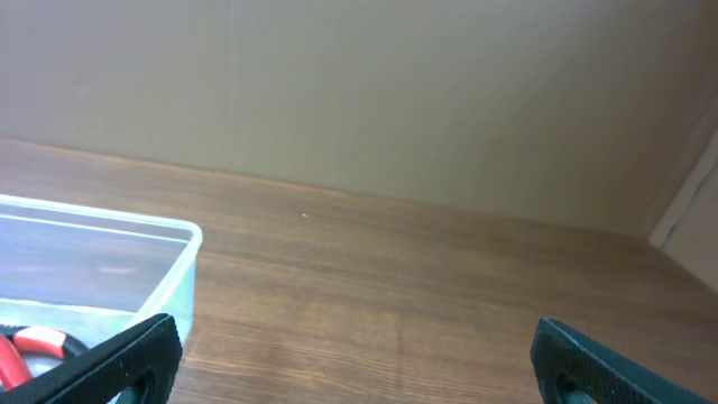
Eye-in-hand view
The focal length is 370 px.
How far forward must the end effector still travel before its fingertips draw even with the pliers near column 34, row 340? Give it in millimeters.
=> 126 millimeters
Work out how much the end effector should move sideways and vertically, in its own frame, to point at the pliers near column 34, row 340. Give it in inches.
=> 9.4 inches left and 5.2 inches down
